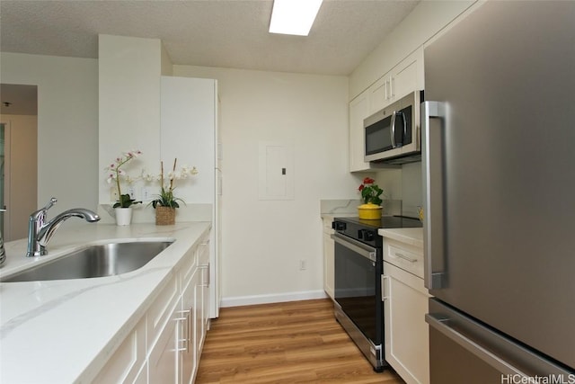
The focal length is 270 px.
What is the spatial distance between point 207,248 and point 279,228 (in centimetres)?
93

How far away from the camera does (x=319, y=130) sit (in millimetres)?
2898

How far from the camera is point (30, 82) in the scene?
94.7 inches

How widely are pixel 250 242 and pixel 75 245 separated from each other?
1.64m

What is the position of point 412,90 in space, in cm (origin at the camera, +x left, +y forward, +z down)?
(-86, 181, -69)

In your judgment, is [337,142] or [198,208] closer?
[198,208]

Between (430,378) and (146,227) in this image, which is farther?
(146,227)

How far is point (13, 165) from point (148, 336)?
15.0 ft

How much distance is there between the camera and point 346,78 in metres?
2.95

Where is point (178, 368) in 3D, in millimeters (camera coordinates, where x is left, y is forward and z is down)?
(435, 1057, 701)

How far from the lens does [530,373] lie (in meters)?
0.66

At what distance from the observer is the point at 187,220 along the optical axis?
2227mm

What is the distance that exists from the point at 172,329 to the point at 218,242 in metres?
1.44

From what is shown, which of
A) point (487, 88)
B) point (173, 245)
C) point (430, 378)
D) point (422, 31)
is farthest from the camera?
point (422, 31)

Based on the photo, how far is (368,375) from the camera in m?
1.64

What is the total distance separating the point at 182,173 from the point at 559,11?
2.10m

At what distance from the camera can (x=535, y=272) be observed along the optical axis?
0.65 metres

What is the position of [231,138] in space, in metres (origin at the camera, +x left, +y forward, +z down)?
(0.58, 2.72, -0.55)

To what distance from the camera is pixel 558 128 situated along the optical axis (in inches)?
23.7

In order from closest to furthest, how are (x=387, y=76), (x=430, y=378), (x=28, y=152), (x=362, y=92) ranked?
1. (x=430, y=378)
2. (x=387, y=76)
3. (x=362, y=92)
4. (x=28, y=152)

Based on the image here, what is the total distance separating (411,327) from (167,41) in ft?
8.88

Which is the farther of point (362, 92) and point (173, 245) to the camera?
point (362, 92)

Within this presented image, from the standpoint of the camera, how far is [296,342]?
201 cm
